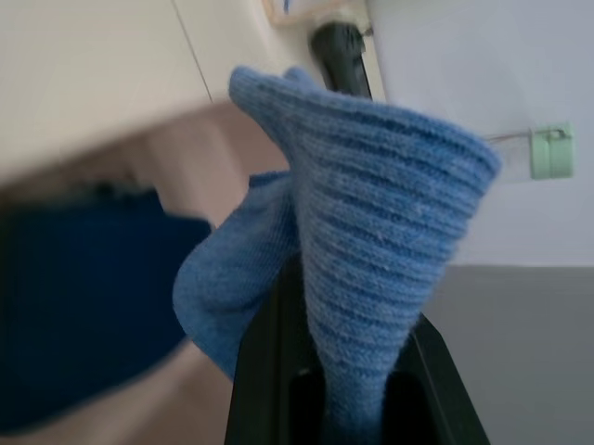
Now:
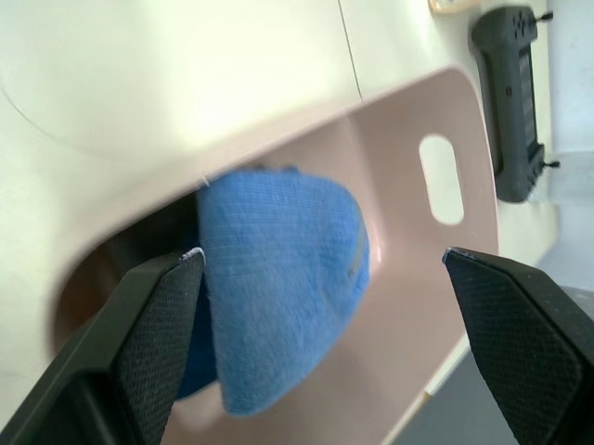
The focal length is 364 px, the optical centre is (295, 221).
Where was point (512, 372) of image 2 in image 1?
on the gripper
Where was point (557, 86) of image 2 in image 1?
[394, 90]
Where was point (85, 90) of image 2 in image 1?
out of view
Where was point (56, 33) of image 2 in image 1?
out of view
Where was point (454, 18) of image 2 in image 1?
[296, 24]
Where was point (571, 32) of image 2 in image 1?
[396, 45]
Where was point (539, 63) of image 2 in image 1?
[377, 70]
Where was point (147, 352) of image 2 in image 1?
on the gripper
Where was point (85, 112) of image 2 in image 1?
out of view
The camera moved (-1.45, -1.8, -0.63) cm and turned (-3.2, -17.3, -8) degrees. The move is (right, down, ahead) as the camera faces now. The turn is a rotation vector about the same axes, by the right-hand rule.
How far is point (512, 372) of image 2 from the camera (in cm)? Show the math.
Same point in image 1: it moves with the camera, so can't triangulate
Depth by eye: about 7.2 cm
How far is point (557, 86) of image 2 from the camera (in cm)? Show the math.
Same point in image 1: (394, 90)
Lens distortion: too large to triangulate
Depth by eye: about 52.3 cm
